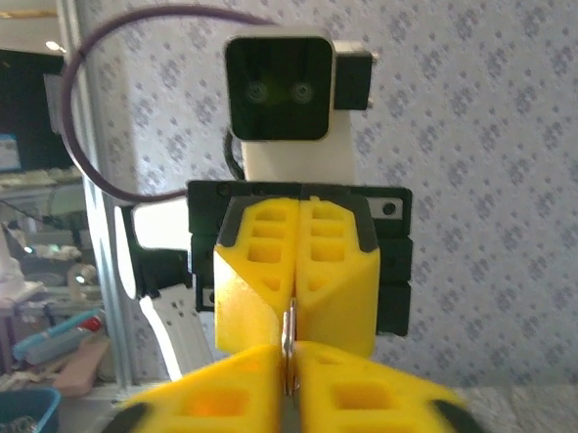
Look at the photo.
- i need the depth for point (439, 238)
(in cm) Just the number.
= 74.6
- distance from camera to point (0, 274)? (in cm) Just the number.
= 114.5
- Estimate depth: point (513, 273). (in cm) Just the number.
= 76.3
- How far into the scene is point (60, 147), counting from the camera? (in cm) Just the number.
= 79.1
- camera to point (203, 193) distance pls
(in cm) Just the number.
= 16.8
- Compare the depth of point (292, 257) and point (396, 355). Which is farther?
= point (396, 355)
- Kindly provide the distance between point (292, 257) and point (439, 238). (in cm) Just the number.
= 69.6
